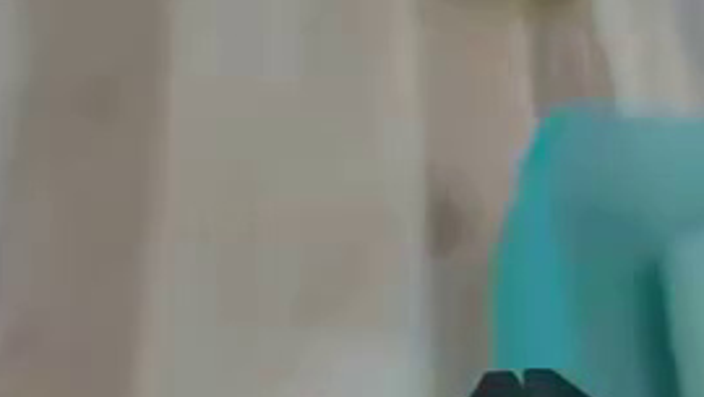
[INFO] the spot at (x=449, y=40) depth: 31.9 cm.
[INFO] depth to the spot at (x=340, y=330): 25.6 cm.
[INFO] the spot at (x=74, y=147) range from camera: 27.3 cm.
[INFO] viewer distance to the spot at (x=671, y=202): 29.8 cm.
